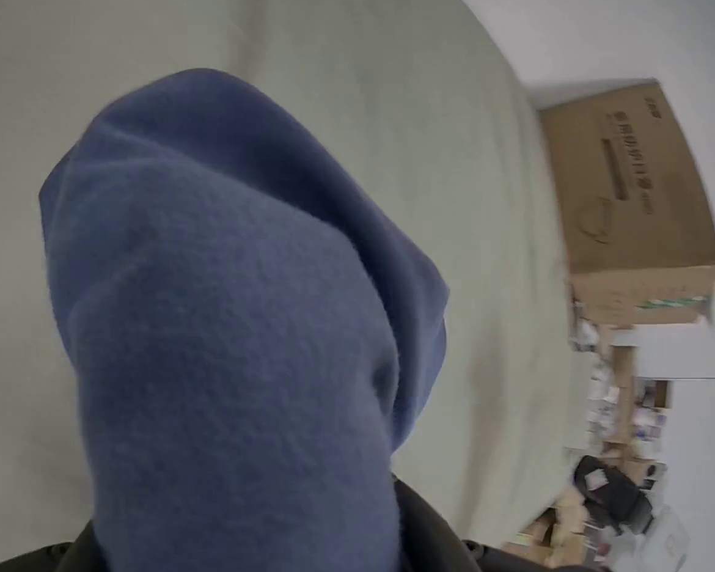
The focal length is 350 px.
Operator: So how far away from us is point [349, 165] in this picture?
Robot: Point [349, 165] is at a depth of 236 millimetres.
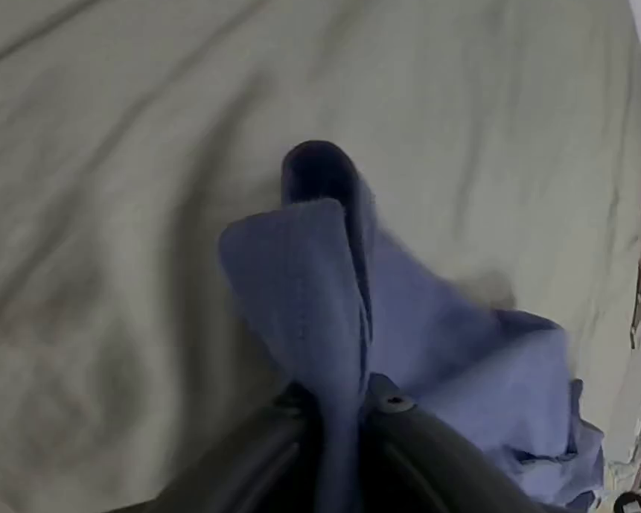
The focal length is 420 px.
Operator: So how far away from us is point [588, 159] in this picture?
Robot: Point [588, 159] is at a depth of 397 millimetres.
